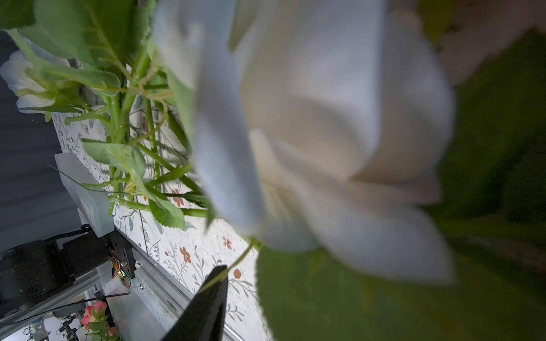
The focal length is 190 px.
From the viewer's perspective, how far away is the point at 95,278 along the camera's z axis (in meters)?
0.381

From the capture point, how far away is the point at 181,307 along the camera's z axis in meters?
0.257

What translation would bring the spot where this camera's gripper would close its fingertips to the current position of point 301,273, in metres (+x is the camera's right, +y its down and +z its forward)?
(0.008, -0.026, -0.048)

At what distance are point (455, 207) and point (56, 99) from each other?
1.290 ft

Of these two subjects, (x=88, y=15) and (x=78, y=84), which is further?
(x=78, y=84)

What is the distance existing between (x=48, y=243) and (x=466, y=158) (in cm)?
50.8

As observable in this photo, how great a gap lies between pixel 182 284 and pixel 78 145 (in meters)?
0.342

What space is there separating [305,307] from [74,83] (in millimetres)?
368

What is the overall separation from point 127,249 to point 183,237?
0.667 feet

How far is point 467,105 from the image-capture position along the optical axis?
59mm

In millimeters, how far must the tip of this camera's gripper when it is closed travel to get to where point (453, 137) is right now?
91

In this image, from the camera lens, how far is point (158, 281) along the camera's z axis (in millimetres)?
287

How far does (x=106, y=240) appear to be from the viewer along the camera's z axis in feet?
1.172

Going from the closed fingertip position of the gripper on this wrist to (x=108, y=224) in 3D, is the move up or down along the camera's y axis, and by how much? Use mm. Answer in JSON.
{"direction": "down", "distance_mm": 46}

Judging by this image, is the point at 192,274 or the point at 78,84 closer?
the point at 192,274

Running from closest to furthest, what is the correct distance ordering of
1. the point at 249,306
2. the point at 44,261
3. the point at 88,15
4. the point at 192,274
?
the point at 88,15 < the point at 249,306 < the point at 192,274 < the point at 44,261

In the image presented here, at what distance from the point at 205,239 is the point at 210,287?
0.103m

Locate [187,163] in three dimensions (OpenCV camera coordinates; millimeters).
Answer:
(-64, -3, 159)

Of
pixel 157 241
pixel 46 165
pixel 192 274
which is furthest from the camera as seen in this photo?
pixel 46 165

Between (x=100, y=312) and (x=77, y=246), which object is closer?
(x=77, y=246)

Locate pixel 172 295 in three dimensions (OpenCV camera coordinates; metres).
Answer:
(-0.126, 0.164, 0.263)

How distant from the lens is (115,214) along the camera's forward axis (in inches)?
13.08

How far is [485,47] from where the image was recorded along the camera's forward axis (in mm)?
56

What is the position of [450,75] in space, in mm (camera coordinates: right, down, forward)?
(59, -27, 61)

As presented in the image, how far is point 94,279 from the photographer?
0.379 metres

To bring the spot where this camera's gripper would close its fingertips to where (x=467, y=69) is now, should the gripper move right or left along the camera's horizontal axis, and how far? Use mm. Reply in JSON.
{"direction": "right", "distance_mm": 62}

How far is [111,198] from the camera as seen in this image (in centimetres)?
29.1
